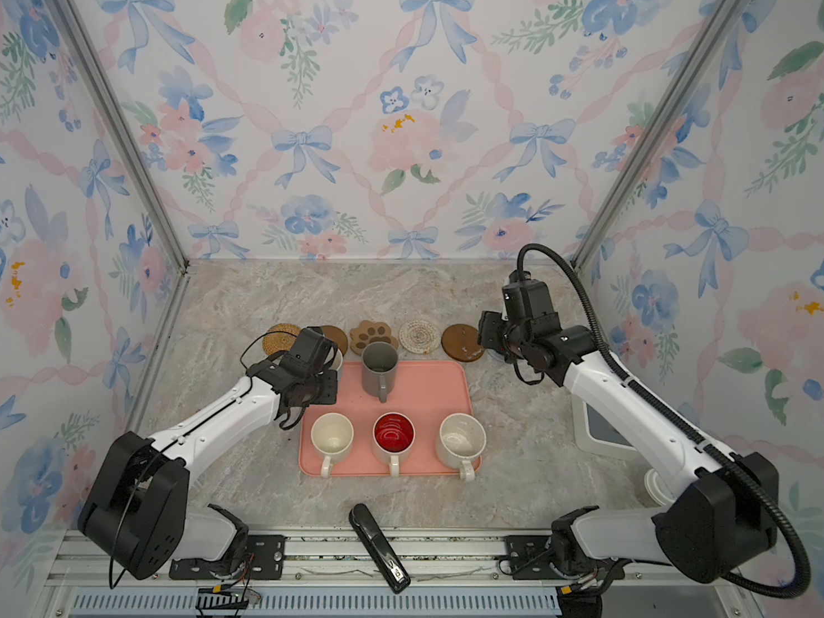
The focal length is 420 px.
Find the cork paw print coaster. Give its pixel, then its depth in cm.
(362, 335), 106.3 cm
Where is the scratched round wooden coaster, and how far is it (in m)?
(461, 341), 1.050 m
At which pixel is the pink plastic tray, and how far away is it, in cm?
(427, 393), 95.9 cm
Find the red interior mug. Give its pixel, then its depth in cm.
(394, 433), 88.3 cm
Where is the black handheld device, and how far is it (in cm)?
(377, 543), 73.0 cm
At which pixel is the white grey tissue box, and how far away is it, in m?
(590, 427), 0.852 m
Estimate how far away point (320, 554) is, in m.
0.772
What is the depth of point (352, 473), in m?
0.848
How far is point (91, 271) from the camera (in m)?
0.856
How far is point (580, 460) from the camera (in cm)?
87.1
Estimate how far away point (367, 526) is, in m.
0.737
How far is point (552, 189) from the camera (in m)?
1.078
